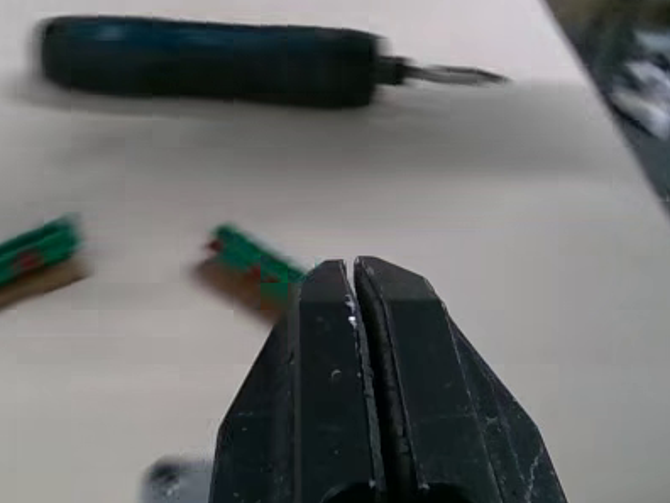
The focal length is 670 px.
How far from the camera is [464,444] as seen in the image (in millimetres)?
62

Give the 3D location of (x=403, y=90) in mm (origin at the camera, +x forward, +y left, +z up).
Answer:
(332, -34, 80)

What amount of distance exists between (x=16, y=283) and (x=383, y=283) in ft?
0.584

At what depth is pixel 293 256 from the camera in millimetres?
243

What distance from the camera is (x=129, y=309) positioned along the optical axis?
219 millimetres

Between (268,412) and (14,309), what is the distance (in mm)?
175

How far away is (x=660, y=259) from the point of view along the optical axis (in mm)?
269

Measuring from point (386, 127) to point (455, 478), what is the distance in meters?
0.264

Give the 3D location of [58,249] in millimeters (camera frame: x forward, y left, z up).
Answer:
(222, 95, 1)

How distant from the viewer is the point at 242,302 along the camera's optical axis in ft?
0.742

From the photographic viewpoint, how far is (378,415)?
65mm

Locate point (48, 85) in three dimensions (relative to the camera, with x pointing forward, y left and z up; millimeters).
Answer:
(301, 135, 78)

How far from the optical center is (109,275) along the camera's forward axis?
0.747 feet

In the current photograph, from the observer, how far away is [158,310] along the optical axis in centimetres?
22.1

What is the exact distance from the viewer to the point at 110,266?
0.230 metres

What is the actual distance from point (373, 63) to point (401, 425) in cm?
25.7

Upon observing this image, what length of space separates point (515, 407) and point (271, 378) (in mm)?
25
